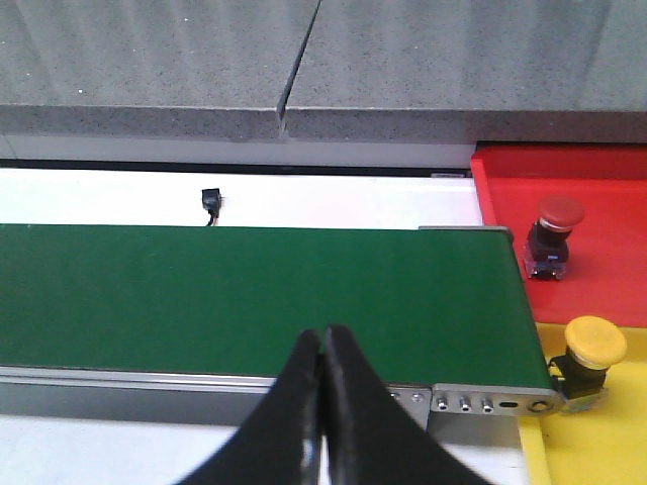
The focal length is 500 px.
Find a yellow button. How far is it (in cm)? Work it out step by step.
Location: (596, 343)
Opposite edges: (584, 316), (609, 366)
Size in pixels = sqrt((609 - 584)^2 + (366 - 316)^2) = 56 px
Real size: about 3.5 cm
Depth = focal length * real size / size in pixels = 500 * 3.5 / 56 = 31.2 cm
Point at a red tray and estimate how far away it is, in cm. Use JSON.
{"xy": [603, 283], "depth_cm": 46.3}
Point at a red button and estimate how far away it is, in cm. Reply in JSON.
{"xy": [560, 211], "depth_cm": 42.7}
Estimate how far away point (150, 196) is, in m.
0.602
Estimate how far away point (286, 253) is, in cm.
41.7
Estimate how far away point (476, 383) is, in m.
0.322
